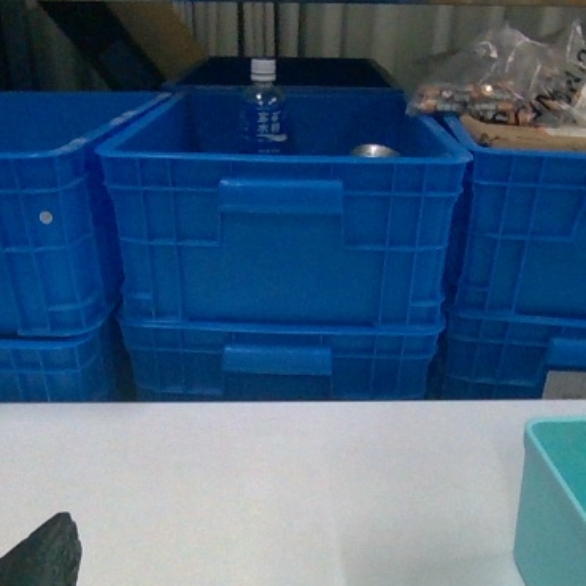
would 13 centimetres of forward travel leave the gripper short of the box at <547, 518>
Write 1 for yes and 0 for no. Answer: 1
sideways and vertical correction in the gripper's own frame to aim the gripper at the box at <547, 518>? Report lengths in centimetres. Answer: You'd move 13.4 centimetres to the right and 17.7 centimetres down.
